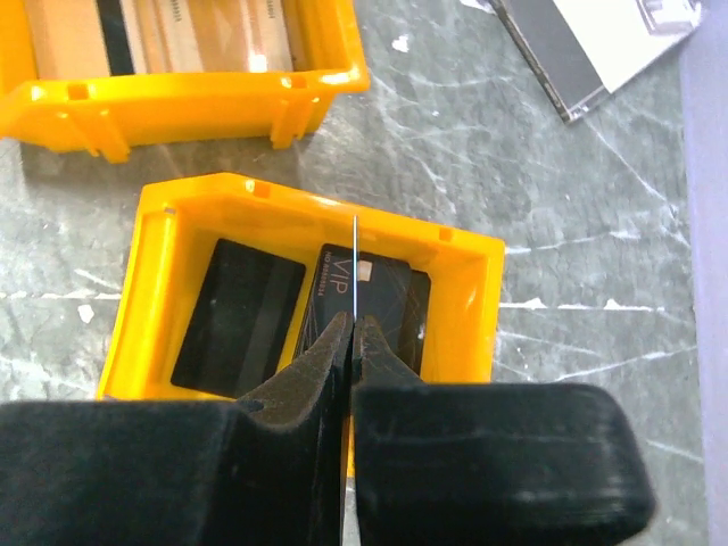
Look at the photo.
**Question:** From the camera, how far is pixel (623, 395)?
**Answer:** Approximately 0.343 metres.

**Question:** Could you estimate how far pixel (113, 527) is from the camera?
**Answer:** Approximately 0.034 metres.

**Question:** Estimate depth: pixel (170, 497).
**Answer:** Approximately 0.034 metres.

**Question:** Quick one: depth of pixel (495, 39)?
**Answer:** Approximately 0.336 metres.

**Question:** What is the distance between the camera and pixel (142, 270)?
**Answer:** Approximately 0.212 metres.

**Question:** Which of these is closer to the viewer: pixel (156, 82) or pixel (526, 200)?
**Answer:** Pixel (156, 82).

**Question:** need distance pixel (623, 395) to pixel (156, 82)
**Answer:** Approximately 0.369 metres.

